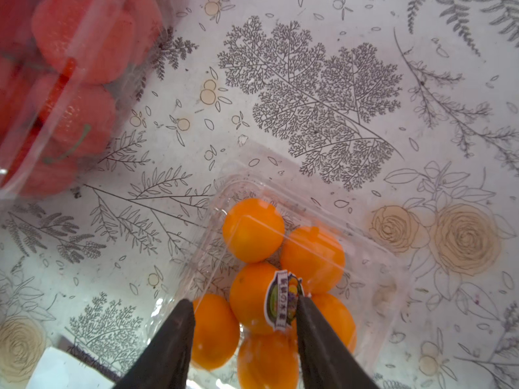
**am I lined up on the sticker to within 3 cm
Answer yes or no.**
yes

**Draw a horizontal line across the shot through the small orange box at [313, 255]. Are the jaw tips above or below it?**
below

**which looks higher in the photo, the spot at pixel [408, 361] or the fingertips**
the fingertips

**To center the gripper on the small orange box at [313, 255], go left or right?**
right

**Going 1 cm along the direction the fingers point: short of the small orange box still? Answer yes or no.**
yes

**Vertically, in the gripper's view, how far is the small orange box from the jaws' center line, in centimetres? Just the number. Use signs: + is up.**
+1.0

